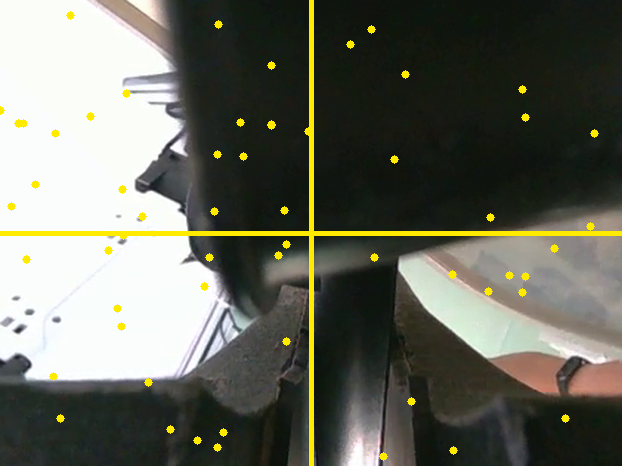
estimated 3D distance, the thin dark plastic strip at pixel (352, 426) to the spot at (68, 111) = 31.3 in.
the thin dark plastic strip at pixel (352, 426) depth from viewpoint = 4.0 in.
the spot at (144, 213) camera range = 20.6 in.
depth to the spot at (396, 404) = 3.3 in.
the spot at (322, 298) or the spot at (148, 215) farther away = The spot at (148, 215).
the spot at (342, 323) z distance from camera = 3.6 in.
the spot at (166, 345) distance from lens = 36.0 in.
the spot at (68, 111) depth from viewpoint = 31.3 in.
